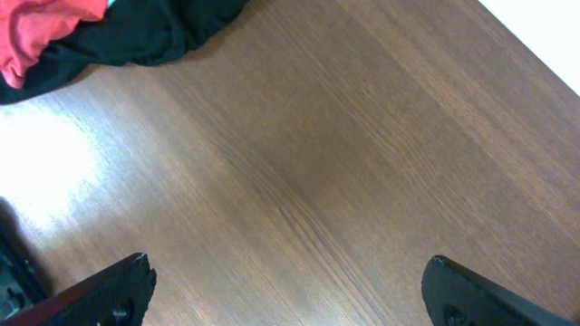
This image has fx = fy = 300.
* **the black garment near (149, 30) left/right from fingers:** Left 200 millimeters
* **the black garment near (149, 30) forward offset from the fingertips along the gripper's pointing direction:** 386 millimeters
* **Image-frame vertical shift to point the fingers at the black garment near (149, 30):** Up
